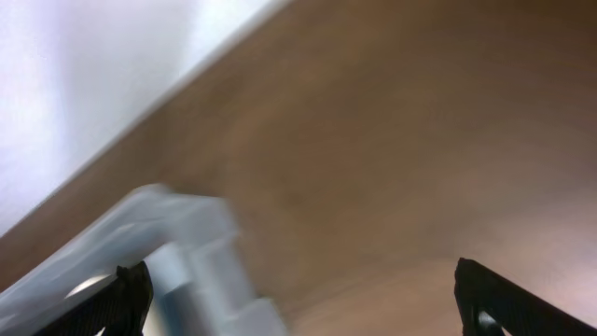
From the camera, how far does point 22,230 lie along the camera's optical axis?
65.6cm

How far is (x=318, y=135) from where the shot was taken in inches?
16.46

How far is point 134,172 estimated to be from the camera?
534 millimetres

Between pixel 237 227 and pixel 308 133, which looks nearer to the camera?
pixel 308 133

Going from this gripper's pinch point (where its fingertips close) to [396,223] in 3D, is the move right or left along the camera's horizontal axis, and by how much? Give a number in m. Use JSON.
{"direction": "right", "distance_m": 0.127}

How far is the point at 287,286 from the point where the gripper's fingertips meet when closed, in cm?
35.8

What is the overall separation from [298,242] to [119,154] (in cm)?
37.0

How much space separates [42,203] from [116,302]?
0.733 meters

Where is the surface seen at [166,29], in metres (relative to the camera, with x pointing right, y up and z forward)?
(-0.174, 0.185, 0.405)

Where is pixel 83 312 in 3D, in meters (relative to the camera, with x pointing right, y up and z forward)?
(-0.047, -0.032, 0.067)

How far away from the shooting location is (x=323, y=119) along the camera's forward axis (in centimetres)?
41.6

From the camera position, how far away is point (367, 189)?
0.393 metres

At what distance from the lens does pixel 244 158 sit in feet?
1.499

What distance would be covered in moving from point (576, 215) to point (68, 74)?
24.61 inches

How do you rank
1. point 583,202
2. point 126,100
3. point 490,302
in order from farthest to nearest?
1. point 126,100
2. point 583,202
3. point 490,302

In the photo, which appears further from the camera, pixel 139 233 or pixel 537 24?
pixel 139 233

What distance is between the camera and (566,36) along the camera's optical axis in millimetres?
324

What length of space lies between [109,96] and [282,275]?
1.239 feet

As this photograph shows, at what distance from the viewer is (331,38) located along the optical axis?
0.416m

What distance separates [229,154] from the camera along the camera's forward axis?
467 millimetres

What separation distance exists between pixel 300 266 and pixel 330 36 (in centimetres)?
32.1

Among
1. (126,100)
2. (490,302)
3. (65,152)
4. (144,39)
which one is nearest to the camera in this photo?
(490,302)

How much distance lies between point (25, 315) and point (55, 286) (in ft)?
0.268

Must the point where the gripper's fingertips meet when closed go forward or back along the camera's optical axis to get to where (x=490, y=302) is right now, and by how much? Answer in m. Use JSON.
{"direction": "back", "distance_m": 0.018}

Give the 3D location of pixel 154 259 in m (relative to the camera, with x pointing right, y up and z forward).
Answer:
(-0.240, -0.156, 0.511)

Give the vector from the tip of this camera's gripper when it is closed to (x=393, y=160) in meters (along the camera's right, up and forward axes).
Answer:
(0.123, 0.043, 0.288)

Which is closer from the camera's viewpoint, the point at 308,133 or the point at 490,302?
the point at 490,302
